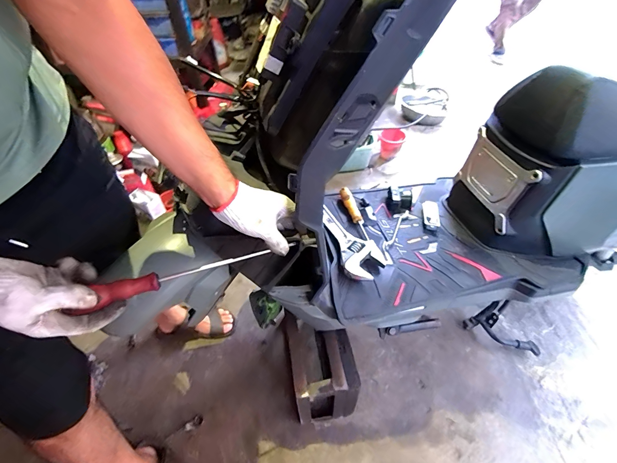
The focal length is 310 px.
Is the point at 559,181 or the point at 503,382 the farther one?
the point at 503,382

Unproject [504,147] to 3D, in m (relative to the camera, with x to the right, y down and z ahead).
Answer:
(0.463, -0.199, 0.742)

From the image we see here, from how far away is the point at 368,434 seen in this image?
2.941ft

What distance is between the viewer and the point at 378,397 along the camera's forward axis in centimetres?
97.1

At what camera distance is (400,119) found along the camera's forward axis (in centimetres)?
225.4

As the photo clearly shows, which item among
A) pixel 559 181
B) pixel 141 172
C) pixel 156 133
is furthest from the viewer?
pixel 141 172

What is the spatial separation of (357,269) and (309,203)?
1.005ft

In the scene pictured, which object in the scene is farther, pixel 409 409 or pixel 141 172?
pixel 141 172

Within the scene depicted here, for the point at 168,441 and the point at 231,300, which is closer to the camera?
the point at 168,441

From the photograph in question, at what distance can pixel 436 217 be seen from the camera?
851 millimetres

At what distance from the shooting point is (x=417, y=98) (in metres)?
2.45

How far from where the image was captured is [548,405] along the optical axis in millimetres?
972

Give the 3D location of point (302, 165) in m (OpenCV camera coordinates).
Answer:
(-0.007, -0.078, 0.370)

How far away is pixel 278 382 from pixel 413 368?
17.52 inches

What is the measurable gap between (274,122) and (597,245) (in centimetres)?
87.9

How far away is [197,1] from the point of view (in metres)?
2.10

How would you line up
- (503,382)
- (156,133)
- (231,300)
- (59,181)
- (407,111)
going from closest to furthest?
(156,133), (59,181), (503,382), (231,300), (407,111)

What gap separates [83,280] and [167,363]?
812 millimetres

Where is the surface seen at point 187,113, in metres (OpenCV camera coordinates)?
(-0.139, -0.135, 0.359)

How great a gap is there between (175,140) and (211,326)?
87.6 centimetres

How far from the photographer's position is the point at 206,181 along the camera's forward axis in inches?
15.25

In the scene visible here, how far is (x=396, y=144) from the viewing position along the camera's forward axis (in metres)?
1.76

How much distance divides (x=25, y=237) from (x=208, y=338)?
2.516 ft
